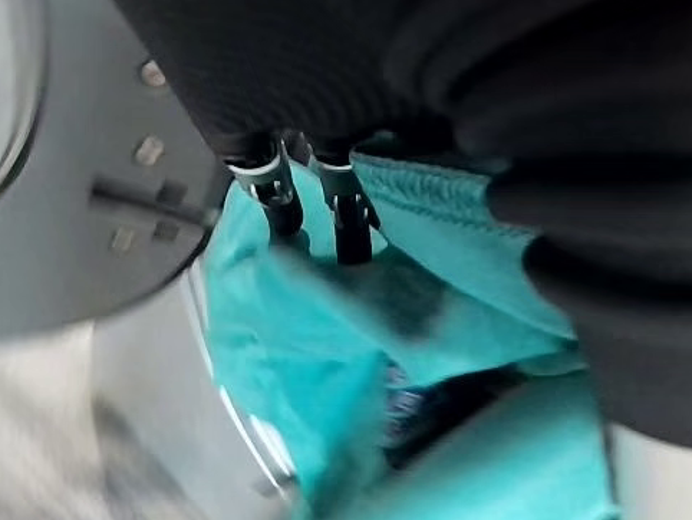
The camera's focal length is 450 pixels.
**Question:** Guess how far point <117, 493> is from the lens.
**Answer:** 39.0 centimetres

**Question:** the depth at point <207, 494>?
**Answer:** 32.8 centimetres

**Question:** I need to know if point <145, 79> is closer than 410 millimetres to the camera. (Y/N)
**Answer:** Y

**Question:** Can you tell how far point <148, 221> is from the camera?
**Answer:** 20.9 centimetres

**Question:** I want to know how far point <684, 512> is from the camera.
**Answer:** 7.2 centimetres

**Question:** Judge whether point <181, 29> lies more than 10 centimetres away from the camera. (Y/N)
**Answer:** N

